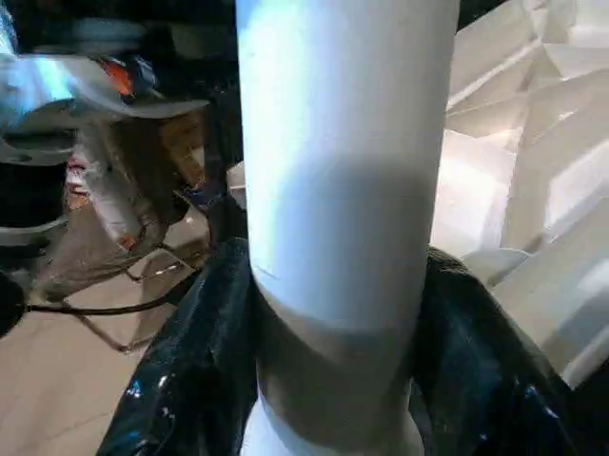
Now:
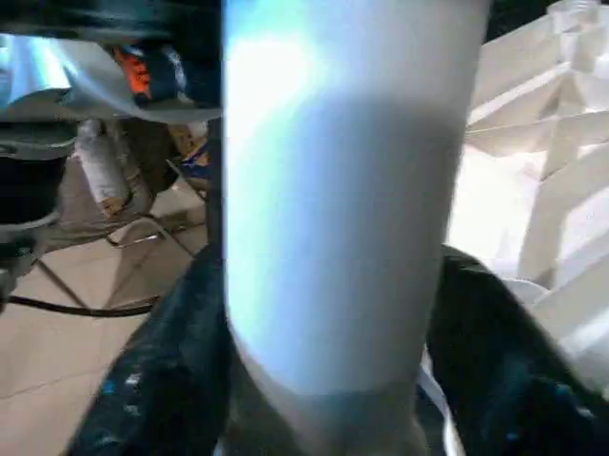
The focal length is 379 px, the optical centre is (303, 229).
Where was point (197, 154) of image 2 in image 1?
[204, 182]
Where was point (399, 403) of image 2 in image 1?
on the gripper
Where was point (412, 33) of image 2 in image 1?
out of view
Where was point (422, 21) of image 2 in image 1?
out of view
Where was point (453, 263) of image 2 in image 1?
on the gripper
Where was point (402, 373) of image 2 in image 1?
on the gripper
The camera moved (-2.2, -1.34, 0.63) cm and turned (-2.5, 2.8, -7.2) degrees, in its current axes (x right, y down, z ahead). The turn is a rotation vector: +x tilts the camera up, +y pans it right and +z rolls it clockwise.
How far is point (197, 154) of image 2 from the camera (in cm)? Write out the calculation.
Match in image 1: (204, 182)
Lens distortion: small
Without the rotation = (204, 182) rotated by (2.5, -2.8, 7.2) degrees = (191, 151)
Parallax in x = 191 - 197 = -6 px, too small to triangulate
Depth ≈ 136.3 cm
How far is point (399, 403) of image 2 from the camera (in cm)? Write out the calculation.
Match in image 1: it moves with the camera, so can't triangulate
Depth ≈ 7.5 cm
